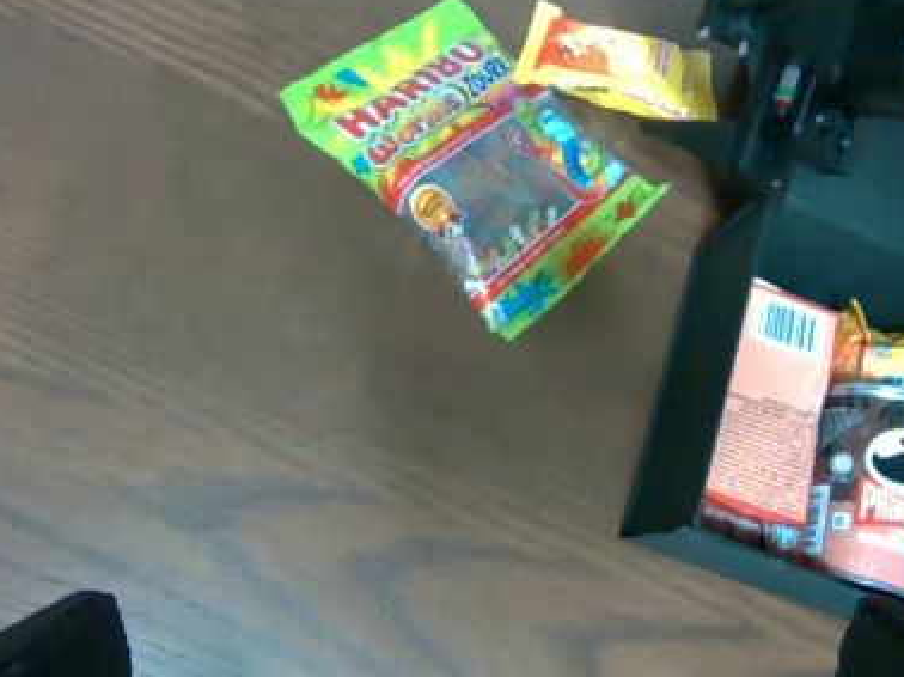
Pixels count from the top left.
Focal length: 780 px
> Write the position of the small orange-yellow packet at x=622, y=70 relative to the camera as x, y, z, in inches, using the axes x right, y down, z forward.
(3.4, -6.8, 18.0)
